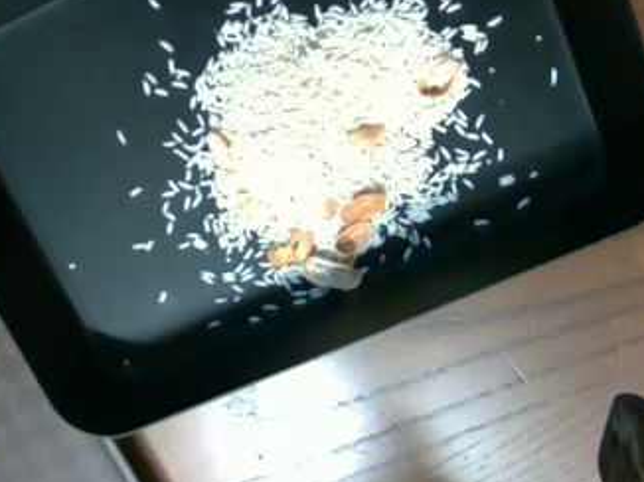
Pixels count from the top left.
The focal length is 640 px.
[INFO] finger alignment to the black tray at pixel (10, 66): Left: 119 mm, up: 15 mm
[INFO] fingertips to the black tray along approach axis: 204 mm
